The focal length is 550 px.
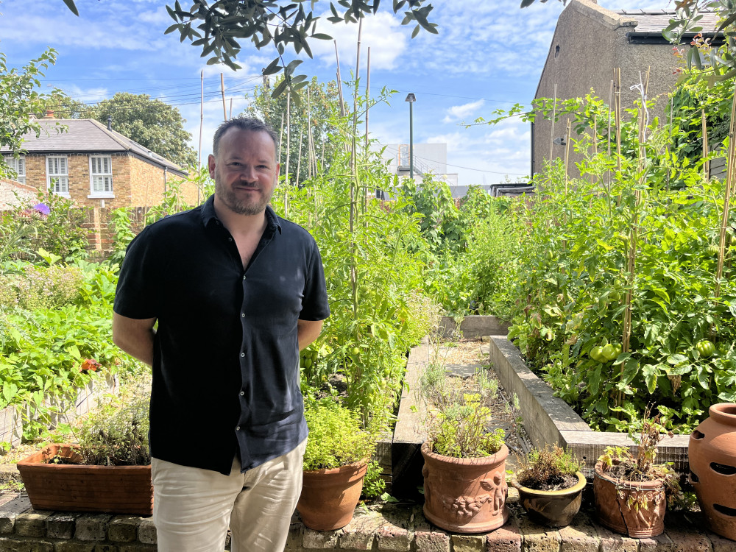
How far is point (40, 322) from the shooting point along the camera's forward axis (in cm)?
485

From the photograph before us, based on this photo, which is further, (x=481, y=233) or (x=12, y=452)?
(x=481, y=233)

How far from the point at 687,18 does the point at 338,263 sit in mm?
1940

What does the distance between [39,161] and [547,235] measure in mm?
24202

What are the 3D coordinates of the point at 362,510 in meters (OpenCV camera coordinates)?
(-0.03, 1.21, 2.85)

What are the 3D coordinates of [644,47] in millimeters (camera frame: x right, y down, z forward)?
(6471, -5351, 12875)

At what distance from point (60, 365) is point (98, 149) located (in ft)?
69.2

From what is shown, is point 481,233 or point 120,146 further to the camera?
point 120,146

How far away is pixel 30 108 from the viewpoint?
7.91 meters

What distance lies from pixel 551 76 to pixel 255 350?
21.1 meters

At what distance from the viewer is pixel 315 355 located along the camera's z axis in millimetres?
3426

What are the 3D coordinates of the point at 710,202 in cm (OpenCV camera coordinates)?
(219, -47, 351)

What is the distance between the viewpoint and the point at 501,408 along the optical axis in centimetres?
484

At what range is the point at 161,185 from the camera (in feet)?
91.8

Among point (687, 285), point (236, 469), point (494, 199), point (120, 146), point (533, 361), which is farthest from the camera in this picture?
point (120, 146)

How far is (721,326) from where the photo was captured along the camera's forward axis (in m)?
3.22

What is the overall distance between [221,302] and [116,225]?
757 cm

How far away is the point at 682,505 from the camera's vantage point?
2.76 meters

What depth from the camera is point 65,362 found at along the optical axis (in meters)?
4.37

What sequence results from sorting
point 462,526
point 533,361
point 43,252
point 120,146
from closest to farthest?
point 462,526
point 533,361
point 43,252
point 120,146

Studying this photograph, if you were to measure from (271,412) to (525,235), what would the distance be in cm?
594

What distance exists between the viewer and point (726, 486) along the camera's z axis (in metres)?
2.47

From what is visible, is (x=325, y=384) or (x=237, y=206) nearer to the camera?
(x=237, y=206)
